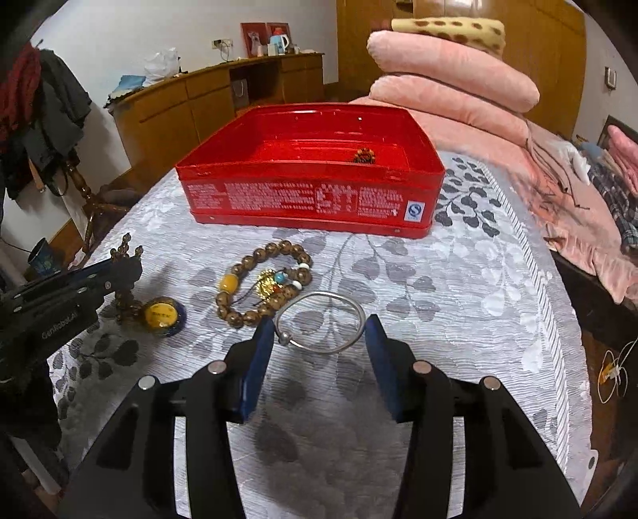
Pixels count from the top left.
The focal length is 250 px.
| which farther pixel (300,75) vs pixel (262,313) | pixel (300,75) |
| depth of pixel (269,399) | 13 cm |
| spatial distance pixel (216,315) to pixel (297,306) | 6 cm |
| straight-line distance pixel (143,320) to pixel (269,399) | 12 cm |
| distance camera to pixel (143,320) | 16 cm |
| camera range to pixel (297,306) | 17 cm |
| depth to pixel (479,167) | 32 cm |
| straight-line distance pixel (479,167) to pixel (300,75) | 234 cm |
